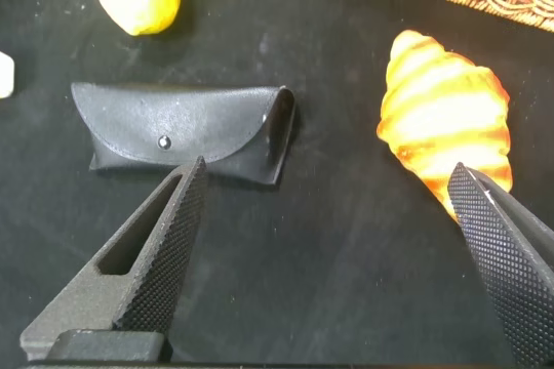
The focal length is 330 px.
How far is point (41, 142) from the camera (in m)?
0.300
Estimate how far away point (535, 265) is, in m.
0.079
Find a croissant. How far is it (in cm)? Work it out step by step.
Pixel: (443, 128)
Edges: (391, 59), (511, 186)
Apparent size = sqrt((511 - 391)^2 + (186 - 59)^2) = 175 px
Physical size ≈ 11.7 cm
Distance from the camera = focal length * physical size / apparent size = 330 * 11.7 / 175 = 22.1 cm
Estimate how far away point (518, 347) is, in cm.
8.4
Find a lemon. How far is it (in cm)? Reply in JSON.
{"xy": [143, 15], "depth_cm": 26.5}
